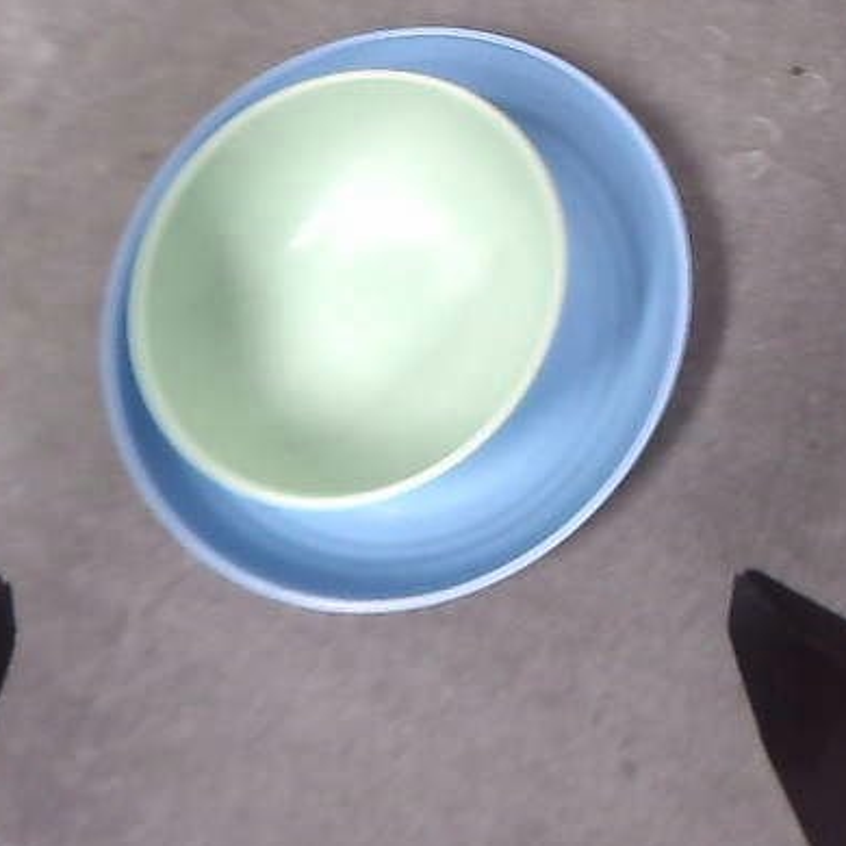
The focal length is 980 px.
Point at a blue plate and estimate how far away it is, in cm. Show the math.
Location: (432, 545)
Edge pixels: (103, 319), (686, 319)
Size in pixels = 686 - 103 = 583 px
Actual size ≈ 19.9 cm
Depth = focal length * actual size / size in pixels = 980 * 19.9 / 583 = 33.5 cm
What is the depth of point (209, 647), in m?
0.336
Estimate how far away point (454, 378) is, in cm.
32.7
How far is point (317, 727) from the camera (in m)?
0.318
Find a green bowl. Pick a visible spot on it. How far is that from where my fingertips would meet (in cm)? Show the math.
Where the fingertips would meet: at (378, 604), depth ≈ 12.3 cm
Green bowl: at (350, 274), depth ≈ 35.3 cm
Ahead = object depth - fingertip depth = 35.3 - 12.3 = 23.0 cm
Right of the fingertips ≈ -0.8 cm
Down from the fingertips ≈ -6.4 cm
Total distance = sqrt(ahead^2 + right^2 + down^2) = sqrt(23.0^2 + (-0.8)^2 + (-6.4)^2) = 23.9 cm
